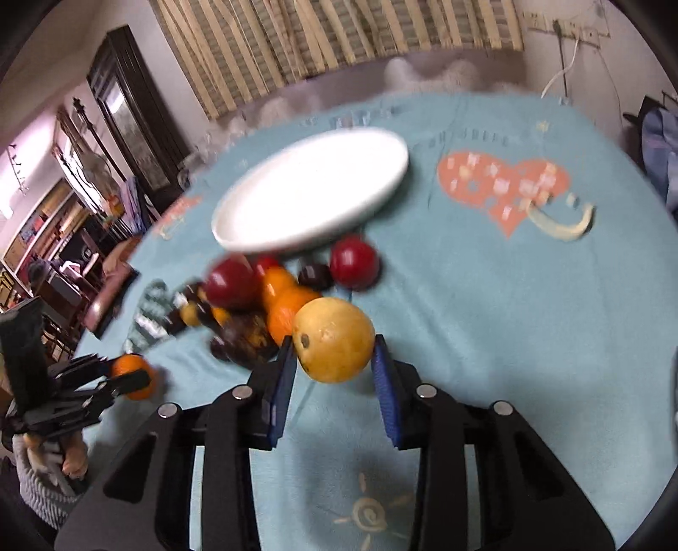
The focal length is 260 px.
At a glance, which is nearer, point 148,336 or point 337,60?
point 148,336

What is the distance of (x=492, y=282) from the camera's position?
15.5cm

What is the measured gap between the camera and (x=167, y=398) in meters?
0.190

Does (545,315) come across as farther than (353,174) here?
No

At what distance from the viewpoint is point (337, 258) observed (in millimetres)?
187

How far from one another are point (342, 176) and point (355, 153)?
53 millimetres

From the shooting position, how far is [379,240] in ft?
0.721

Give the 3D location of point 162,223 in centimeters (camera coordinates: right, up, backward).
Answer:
(-38.3, 11.8, -47.1)

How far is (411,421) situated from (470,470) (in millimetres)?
82

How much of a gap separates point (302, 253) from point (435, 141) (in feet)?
0.758

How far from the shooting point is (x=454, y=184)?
23.0 centimetres

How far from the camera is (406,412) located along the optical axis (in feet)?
0.231

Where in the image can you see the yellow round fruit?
(333, 339)

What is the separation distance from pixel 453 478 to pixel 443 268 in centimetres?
15.5

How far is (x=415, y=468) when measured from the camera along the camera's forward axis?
0.106 metres

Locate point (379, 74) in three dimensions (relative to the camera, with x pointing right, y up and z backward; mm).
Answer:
(168, 786, -778)

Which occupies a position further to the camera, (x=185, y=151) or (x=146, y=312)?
(x=185, y=151)

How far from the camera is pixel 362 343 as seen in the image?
10.3cm
